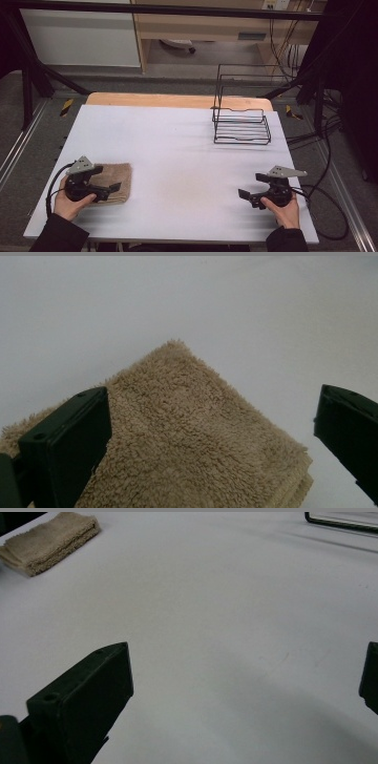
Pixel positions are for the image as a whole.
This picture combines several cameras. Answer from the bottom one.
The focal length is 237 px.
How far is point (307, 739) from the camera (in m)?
0.12
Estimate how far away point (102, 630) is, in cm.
21.7
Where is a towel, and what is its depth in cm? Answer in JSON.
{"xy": [48, 540], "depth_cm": 35.1}
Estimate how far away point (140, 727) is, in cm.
14.9
